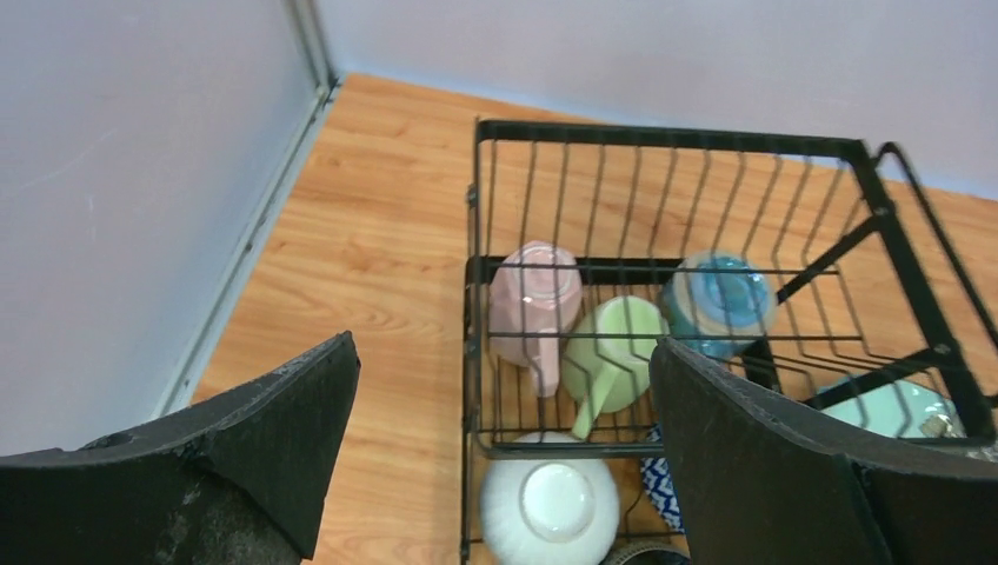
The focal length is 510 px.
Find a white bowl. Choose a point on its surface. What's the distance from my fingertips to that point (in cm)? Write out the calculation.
Where the fingertips would meet: pixel (503, 346), depth ≈ 14.9 cm
White bowl: pixel (549, 506), depth ≈ 36.6 cm
Forward = object depth - fingertip depth = 36.6 - 14.9 = 21.7 cm
Right of the fingertips ≈ 3.1 cm
Down from the fingertips ≈ 14.1 cm
Straight-line distance = √(forward² + right² + down²) = √(21.7² + 3.1² + 14.1²) = 26.1 cm
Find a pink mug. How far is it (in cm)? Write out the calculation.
Position in the image: (534, 294)
Edges: (490, 304), (569, 326)
Apparent size = √((569 - 490)² + (326 - 304)²) = 82 px
Real size ≈ 6.8 cm
Depth = focal length × real size / apparent size = 510 × 6.8 / 82 = 42.3 cm
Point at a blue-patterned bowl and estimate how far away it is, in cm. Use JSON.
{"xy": [656, 477], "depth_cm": 43.4}
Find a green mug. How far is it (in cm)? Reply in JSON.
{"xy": [604, 361], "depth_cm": 39.6}
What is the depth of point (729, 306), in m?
0.396
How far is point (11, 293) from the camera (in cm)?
34.3
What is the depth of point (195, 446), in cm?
7.2
